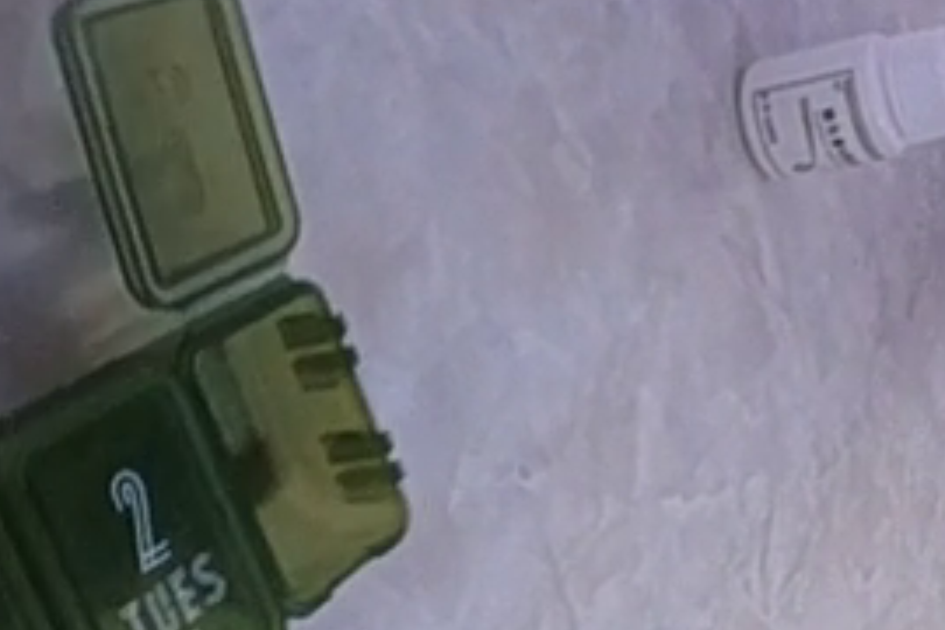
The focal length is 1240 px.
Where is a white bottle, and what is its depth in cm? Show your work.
Position in the image: (859, 103)
Edge pixels: (843, 43), (870, 163)
Apparent span = √((870 − 843)² + (163 − 43)²) = 123 px
Actual span ≈ 3.2 cm
Distance = focal length × actual span ÷ apparent span = 1240 × 3.2 ÷ 123 = 32.3 cm
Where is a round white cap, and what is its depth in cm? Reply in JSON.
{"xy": [929, 68], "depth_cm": 29.3}
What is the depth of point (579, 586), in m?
0.237
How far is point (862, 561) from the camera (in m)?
0.349
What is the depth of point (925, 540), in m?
0.395
